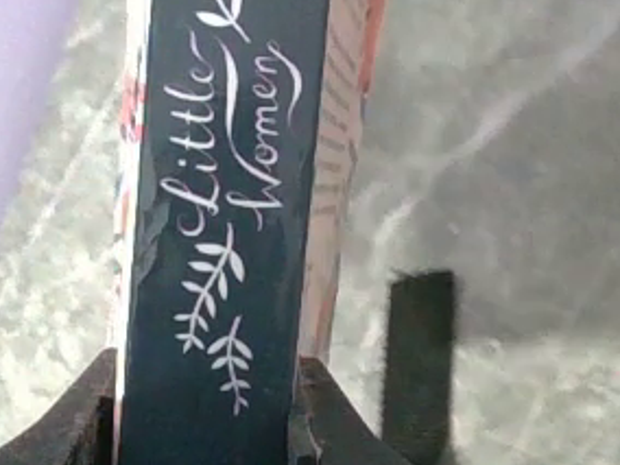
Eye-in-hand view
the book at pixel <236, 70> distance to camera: 4 inches.
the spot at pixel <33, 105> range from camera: 22 inches.
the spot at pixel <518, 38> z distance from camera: 10 inches.
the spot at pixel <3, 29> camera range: 22 inches.
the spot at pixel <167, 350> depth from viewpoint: 4 inches.
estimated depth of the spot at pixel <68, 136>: 20 inches.
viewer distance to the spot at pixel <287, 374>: 5 inches.
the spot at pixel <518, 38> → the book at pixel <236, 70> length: 7 inches.
